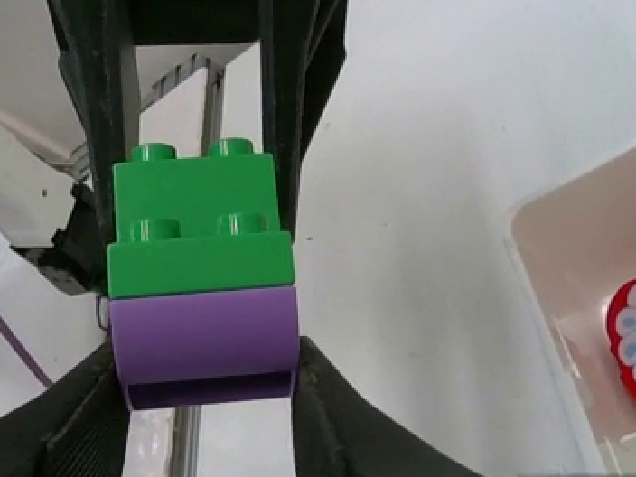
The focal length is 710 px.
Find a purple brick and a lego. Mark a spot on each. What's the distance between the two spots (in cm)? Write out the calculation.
Purple brick: at (224, 346), depth ≈ 12.3 cm
Lego: at (199, 232), depth ≈ 13.2 cm
Offset in the image plane ≈ 2.1 cm
Depth offset = 13.2 - 12.3 = 0.9 cm
Distance = sqrt(offset in the image plane^2 + depth offset^2) = sqrt(2.1^2 + 0.9^2) = 2.3 cm
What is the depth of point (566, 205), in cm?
34.0
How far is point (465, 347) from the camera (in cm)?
44.1
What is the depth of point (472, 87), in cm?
53.6
